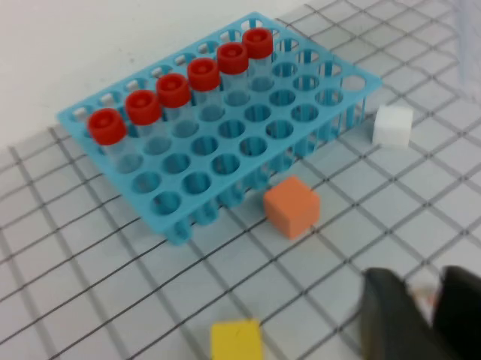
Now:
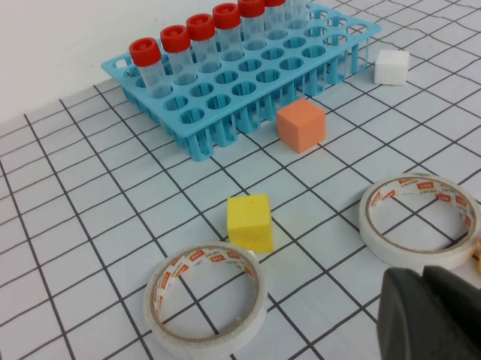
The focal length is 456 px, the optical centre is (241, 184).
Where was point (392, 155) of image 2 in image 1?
[396, 249]
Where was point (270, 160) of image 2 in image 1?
[257, 248]
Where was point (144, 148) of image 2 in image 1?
[112, 223]
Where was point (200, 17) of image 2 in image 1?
[172, 79]
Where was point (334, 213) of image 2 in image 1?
[333, 330]
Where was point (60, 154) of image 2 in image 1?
[15, 229]
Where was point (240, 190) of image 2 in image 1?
[224, 290]
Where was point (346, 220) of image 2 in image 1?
[347, 343]
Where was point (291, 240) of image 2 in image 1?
out of view
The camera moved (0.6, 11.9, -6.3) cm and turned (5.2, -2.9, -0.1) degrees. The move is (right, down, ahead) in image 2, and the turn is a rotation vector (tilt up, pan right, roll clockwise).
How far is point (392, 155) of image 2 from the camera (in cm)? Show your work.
Match in image 1: (396, 249)
Lens distortion: small
With the camera's turn undone = (396, 249) rotated by (-5.2, 2.9, 0.1) degrees = (425, 294)
Disparity in y = 294 − 155 = 139 px
Pixels from centre = 294 − 184 = 110 px
Depth = (focal length × move down − pixels from centre × move ahead) / disparity = (456 × 11.9 − 110 × (-6.3)) / 139 = (5426.4 − (-693)) / 139 = 6119.4 / 139 = 44.0 cm
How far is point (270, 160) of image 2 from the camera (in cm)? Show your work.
Match in image 1: (257, 248)
Lens distortion: small
With the camera's turn undone = (257, 248) rotated by (-5.2, 2.9, 0.1) degrees = (281, 291)
Disparity in y = 291 − 160 = 131 px
Pixels from centre = 291 − 184 = 107 px
Depth = (focal length × move down − pixels from centre × move ahead) / disparity = (456 × 11.9 − 107 × (-6.3)) / 131 = (5426.4 − (-674.1)) / 131 = 6100.5 / 131 = 46.6 cm
